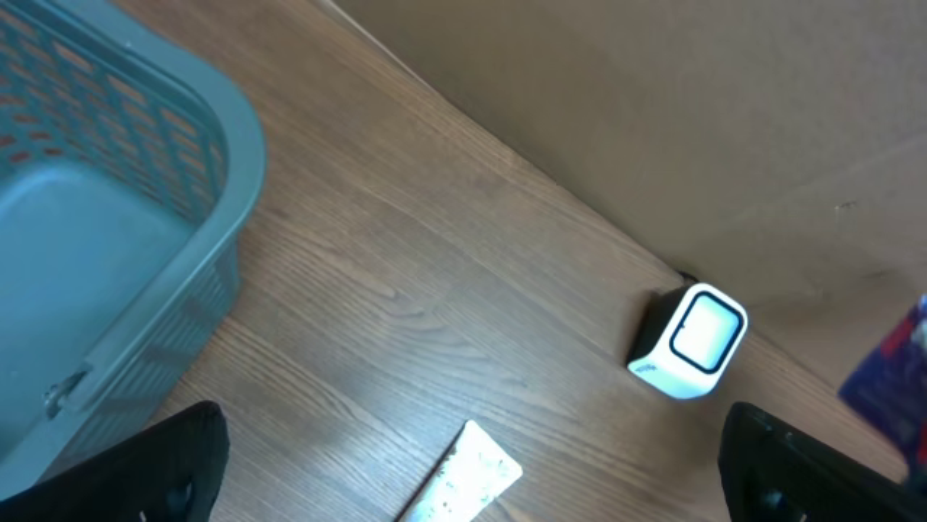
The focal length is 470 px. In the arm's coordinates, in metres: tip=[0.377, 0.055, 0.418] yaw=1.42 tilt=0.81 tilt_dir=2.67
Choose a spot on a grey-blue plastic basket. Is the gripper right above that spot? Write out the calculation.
Grey-blue plastic basket: at (133, 138)
Spot straight below the gripper: (333, 412)
Offset right in the picture ≈ -0.171 m
Offset up in the picture ≈ 0.194 m
Picture right, in the arm's axes = (cos(yaw), sin(yaw)) = (cos(1.42), sin(1.42)) = (0.150, 0.989)
Picture up, in the arm's axes = (-sin(yaw), cos(yaw)) = (-0.989, 0.150)
Move = offset right × picture right + offset up × picture up = -0.171 × (0.150, 0.989) + 0.194 × (-0.989, 0.150) = (-0.218, -0.140) m
Target = tip + move = (0.377, 0.055) + (-0.218, -0.140) = (0.159, -0.085) m
Distance to move = √((-0.218)² + (-0.140)²) = 0.259 m
Lined up (within 0.02 m)? 0.259 ≥ 0.02, so no
